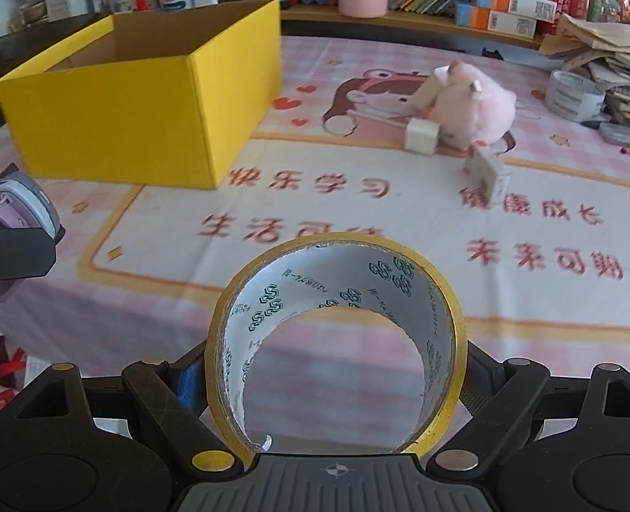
The estimated distance from the pink printed mat at 405,217 to the table at 174,229 is 6.9in.
Measured from the camera, the farther of the grey tape roll at 574,92 and the small carton at 488,170 is the grey tape roll.
Measured from the camera, the table at 174,229 is 12.0in away.
Point 178,155 appears at a camera distance of 12.4in.
Taking point 11,254 as the reference, the pink plush pig at 471,106 is farther away by 8.1in.
Straight-line distance, point 583,406 to the small carton at 488,170: 11.1in.
The estimated depth of point 492,299 from the camera is 9.9in.
